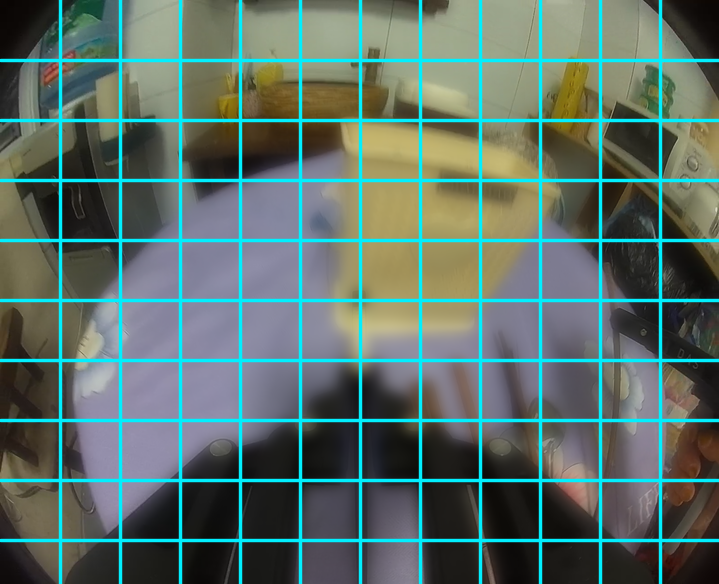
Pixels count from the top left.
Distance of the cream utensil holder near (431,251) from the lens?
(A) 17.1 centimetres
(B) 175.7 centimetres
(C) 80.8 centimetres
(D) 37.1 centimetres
(A)
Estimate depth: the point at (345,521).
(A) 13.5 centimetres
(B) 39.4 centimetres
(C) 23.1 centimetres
(A)
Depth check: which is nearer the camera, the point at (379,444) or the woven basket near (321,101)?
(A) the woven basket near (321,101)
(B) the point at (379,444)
(B)
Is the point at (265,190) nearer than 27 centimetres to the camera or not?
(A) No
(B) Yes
(A)
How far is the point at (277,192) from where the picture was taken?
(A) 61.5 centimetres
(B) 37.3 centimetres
(B)
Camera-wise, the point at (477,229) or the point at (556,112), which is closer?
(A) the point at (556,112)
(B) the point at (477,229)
(B)
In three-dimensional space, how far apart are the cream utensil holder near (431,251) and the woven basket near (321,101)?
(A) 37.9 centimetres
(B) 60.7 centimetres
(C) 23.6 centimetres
(B)
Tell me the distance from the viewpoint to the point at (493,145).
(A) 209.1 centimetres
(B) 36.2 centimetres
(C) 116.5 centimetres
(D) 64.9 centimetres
(D)
